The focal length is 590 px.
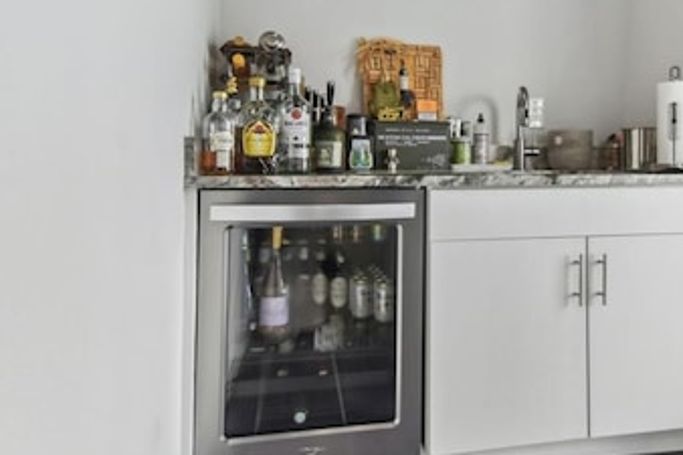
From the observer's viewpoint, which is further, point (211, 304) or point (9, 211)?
point (211, 304)

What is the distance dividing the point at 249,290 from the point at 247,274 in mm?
52

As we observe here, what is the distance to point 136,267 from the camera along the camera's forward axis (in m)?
1.14

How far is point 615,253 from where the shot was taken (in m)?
1.78

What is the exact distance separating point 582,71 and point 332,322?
1535 millimetres

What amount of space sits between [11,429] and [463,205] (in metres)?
1.29

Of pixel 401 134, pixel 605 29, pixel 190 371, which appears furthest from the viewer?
pixel 605 29

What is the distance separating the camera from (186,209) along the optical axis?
1653 mm

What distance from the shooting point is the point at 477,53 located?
2357mm

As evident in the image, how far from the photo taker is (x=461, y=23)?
2.33 m

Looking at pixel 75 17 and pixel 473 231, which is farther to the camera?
pixel 473 231

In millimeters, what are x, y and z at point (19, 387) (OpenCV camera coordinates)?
(-331, 162, 693)

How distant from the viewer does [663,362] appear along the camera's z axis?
1813 mm

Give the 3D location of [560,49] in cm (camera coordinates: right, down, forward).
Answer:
(96, -77, 239)

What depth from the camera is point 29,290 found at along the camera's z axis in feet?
2.30

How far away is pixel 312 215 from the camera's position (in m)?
1.67

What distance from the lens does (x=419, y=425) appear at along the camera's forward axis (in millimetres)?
1792

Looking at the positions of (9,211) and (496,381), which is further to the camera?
(496,381)

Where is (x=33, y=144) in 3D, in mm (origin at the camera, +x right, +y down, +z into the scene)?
(-336, -96, 697)

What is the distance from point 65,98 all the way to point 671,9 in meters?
2.19

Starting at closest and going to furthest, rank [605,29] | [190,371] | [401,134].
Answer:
[190,371], [401,134], [605,29]

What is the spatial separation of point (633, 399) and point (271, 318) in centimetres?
115

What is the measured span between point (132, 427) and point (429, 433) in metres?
0.92
